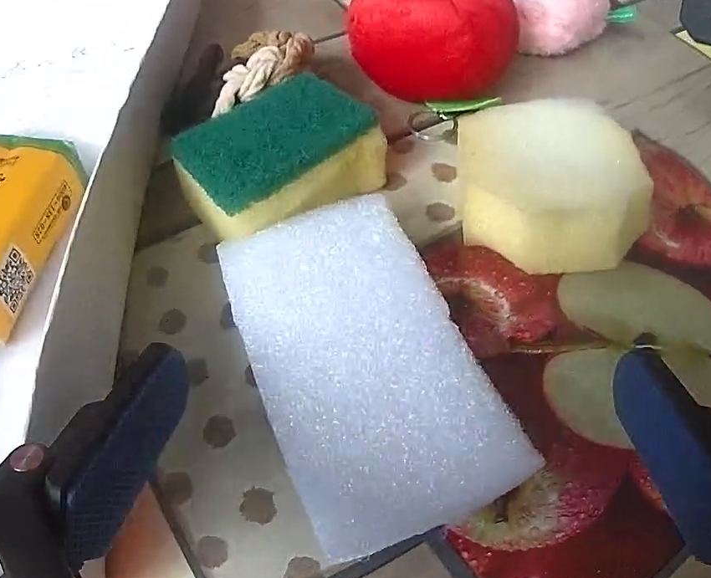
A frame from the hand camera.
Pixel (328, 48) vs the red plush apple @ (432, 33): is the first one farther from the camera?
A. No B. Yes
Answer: B.
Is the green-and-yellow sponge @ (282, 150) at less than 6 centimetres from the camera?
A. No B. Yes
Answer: A.
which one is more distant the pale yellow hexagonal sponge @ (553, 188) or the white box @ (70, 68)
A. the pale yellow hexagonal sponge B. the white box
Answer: B.
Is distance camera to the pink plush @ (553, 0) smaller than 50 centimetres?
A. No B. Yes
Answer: B.
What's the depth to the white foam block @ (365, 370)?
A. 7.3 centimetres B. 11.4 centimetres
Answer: B.
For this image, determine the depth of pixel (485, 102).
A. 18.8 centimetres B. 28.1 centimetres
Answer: A.
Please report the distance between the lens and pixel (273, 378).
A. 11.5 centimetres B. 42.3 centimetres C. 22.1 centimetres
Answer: A.
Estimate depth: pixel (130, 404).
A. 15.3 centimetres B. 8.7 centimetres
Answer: B.
